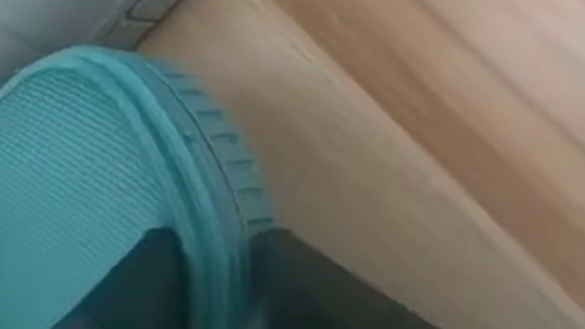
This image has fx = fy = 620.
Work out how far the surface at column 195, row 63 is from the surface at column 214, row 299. Best guess: 7.4cm.
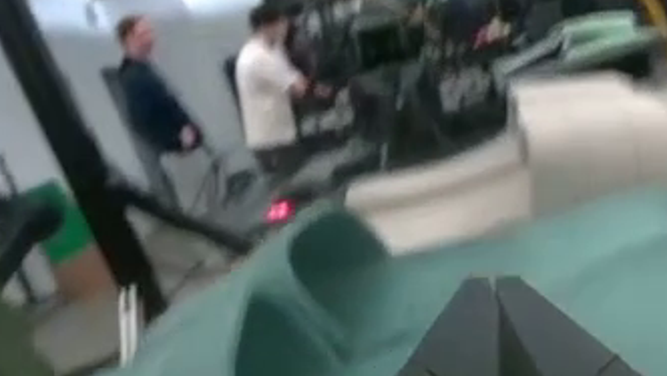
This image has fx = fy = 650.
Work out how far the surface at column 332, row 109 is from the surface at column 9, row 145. Best guess: 580.3cm.
